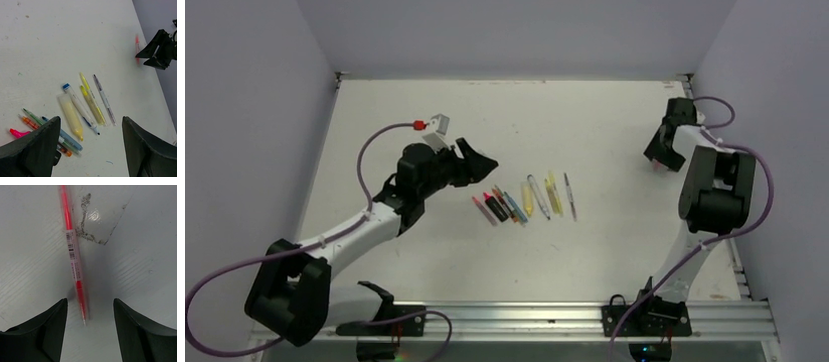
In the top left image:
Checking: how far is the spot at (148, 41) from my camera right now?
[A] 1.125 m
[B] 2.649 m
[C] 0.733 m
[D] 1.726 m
[C] 0.733 m

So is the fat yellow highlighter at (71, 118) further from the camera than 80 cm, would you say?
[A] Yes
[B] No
[B] No

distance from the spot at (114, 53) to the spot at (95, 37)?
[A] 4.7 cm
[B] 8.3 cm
[B] 8.3 cm

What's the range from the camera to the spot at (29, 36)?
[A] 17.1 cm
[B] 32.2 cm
[B] 32.2 cm

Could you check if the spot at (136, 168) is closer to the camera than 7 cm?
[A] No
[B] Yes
[A] No

